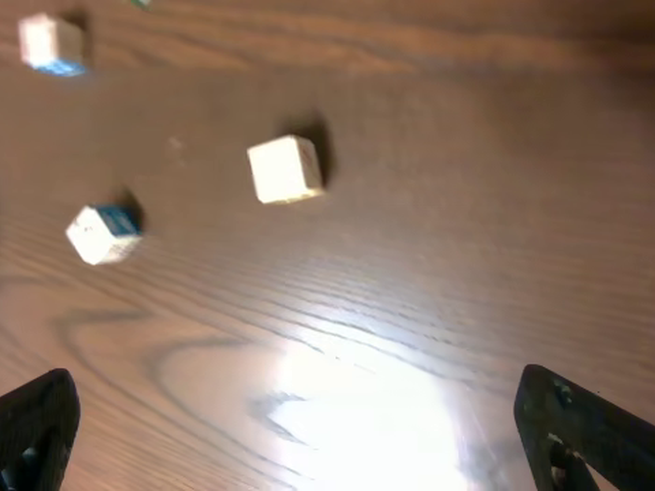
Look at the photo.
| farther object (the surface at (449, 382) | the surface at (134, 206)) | surface at (134, 206) |
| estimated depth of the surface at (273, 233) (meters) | 0.28 |
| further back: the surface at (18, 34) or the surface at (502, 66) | surface at (18, 34) |
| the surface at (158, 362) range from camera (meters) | 0.32 |
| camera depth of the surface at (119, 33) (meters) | 0.31 |
